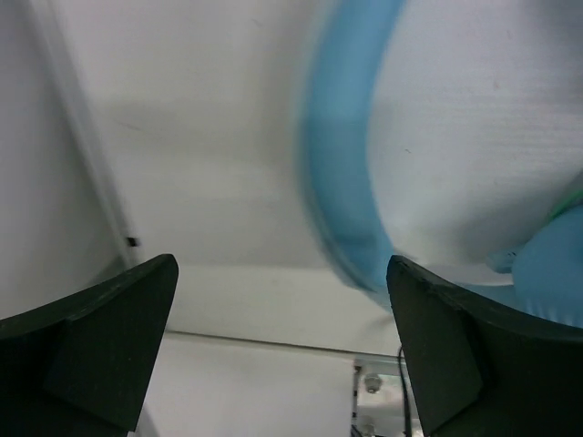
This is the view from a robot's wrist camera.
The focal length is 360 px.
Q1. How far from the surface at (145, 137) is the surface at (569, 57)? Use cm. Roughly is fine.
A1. 21 cm

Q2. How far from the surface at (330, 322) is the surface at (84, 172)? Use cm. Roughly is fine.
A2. 22 cm

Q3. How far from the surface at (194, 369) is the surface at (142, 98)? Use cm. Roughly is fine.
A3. 22 cm

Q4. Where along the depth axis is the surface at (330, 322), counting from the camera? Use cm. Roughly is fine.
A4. 25 cm

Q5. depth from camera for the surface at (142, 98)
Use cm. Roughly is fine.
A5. 19 cm

